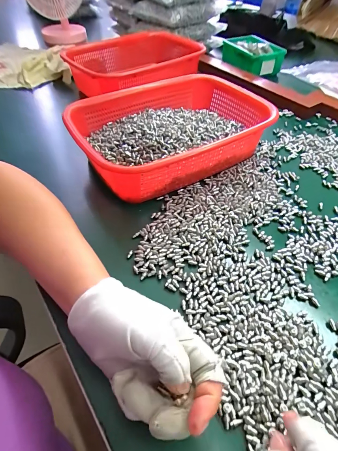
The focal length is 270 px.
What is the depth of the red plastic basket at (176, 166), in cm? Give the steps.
Edges: (86, 157), (278, 112)
Actual span ≈ 30.8 cm
Span in pixels = √((278 − 86)² + (157 − 112)²) = 197 px
Depth = focal length × actual span ÷ span in pixels = 270 × 30.8 ÷ 197 = 42.2 cm
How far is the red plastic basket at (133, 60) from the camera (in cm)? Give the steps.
Edges: (71, 75), (203, 45)
Actual span ≈ 30.9 cm
Span in pixels = √((203 − 71)² + (75 − 45)²) = 135 px
Depth = focal length × actual span ÷ span in pixels = 270 × 30.9 ÷ 135 = 61.8 cm
